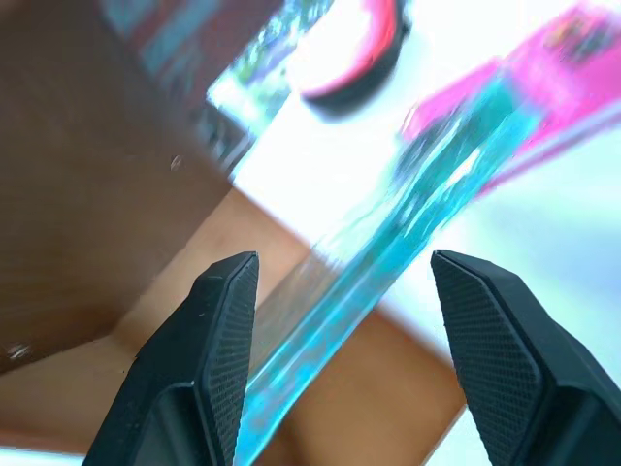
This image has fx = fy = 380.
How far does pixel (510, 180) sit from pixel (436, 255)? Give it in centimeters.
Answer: 29.9 cm
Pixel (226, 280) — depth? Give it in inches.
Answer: 3.1 in
